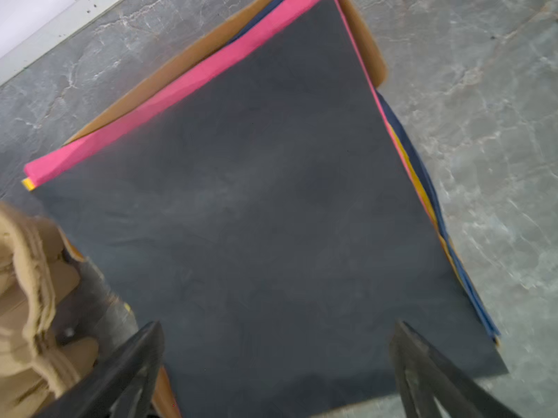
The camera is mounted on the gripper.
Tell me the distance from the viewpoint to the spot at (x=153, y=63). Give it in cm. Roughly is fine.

19 cm

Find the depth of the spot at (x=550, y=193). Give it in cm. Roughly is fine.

16 cm

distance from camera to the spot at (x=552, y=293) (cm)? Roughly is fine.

17 cm

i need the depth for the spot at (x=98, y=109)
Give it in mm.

198 mm

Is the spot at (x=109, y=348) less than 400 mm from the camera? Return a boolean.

True

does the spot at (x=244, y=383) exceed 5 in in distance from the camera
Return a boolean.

True

